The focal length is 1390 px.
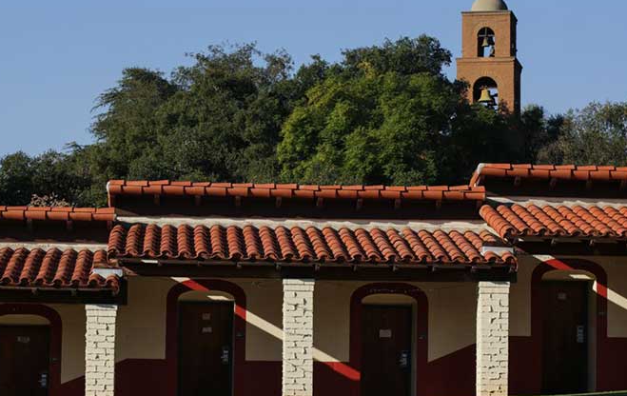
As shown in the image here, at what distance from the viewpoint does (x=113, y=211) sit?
25.0 meters

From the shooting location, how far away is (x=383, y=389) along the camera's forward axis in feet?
81.9

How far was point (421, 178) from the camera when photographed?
6920 cm

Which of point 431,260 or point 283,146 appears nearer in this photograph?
point 431,260

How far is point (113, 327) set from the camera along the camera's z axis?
914 inches

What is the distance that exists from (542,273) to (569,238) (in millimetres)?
1263

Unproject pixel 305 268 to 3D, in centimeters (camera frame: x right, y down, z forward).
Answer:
(-13, 120, 2362)

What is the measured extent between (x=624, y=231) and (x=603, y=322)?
196 centimetres

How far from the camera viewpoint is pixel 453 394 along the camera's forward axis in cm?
2475

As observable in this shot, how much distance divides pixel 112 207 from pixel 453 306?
6401mm

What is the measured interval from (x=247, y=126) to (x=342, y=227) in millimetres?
51061

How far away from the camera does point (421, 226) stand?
25646mm

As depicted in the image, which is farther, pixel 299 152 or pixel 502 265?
pixel 299 152

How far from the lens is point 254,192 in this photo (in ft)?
83.1

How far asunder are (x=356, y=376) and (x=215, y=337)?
259 cm

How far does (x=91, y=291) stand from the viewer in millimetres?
23104

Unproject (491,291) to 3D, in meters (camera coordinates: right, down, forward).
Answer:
(3.04, 1.60, 23.82)

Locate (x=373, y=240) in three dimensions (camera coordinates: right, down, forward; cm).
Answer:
(106, 75, 2466)

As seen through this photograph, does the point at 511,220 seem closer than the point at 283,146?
Yes

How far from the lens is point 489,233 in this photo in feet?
82.6

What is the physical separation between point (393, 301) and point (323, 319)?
1349 mm
